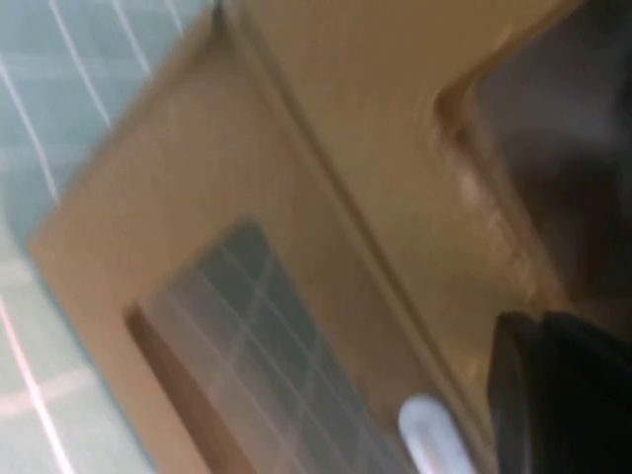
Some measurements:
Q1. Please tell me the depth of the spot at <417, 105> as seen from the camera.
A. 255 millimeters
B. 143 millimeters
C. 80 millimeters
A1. B. 143 millimeters

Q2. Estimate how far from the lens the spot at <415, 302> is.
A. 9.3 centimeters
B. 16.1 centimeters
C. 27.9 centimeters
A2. B. 16.1 centimeters

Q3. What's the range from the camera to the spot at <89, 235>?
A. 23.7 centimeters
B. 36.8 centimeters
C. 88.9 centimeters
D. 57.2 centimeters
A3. A. 23.7 centimeters

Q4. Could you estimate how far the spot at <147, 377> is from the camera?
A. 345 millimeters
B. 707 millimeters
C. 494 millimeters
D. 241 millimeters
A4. D. 241 millimeters

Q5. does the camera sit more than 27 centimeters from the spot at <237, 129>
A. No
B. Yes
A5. A. No

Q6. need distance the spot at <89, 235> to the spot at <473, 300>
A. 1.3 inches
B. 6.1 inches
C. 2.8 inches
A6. B. 6.1 inches

